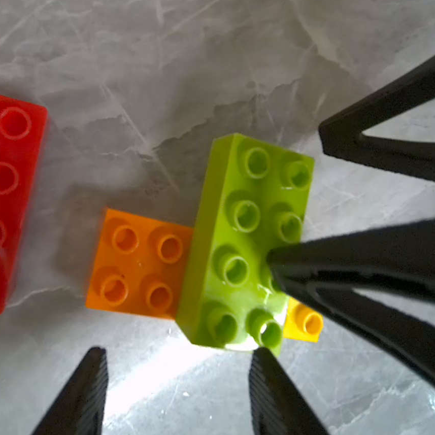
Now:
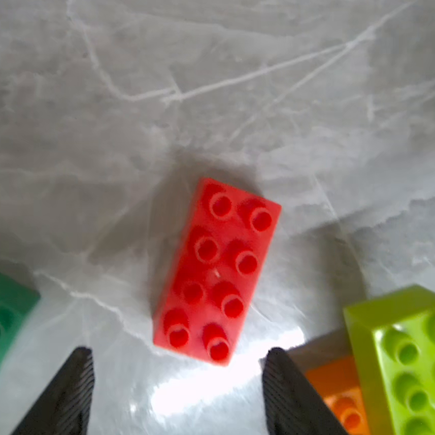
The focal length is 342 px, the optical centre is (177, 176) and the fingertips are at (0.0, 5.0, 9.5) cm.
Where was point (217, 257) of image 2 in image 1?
out of view
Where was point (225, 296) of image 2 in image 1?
out of view
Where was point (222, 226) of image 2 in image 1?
out of view
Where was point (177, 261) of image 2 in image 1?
out of view
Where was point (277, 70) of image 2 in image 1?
out of view
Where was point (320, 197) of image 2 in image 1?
[116, 109]
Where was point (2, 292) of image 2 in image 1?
out of view
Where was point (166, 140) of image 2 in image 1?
out of view
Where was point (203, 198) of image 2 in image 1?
out of view
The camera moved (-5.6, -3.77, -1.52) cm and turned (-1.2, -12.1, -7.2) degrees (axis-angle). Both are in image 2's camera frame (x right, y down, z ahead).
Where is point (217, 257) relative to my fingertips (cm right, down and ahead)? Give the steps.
Same point in image 1: out of view, so can't triangulate
Depth ≈ 12.7 cm
Right of the camera ≈ 1.5 cm
Down from the camera ≈ 2.8 cm
From the fingertips = (right, down, depth) - fingertips = (1.5, 2.8, 12.7) - (0.0, 5.0, 9.5) = (1.5, -2.2, 3.2) cm
Between the fingers? no
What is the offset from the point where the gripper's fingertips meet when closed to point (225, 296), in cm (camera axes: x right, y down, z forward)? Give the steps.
Same point in image 1: out of view, so can't triangulate
Depth ≈ 12.8 cm
Right of the camera ≈ 1.8 cm
Down from the camera ≈ 4.2 cm
From the fingertips = (right, down, depth) - fingertips = (1.8, 4.2, 12.8) - (0.0, 5.0, 9.5) = (1.8, -0.8, 3.3) cm
Between the fingers? no
